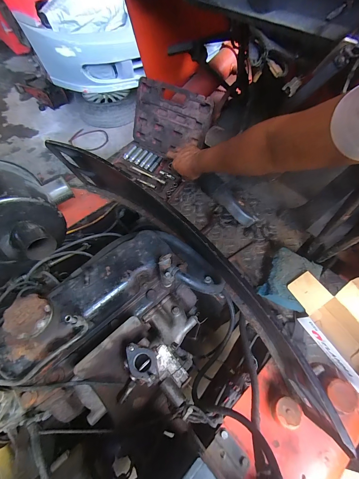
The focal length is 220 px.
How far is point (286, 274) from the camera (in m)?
0.492
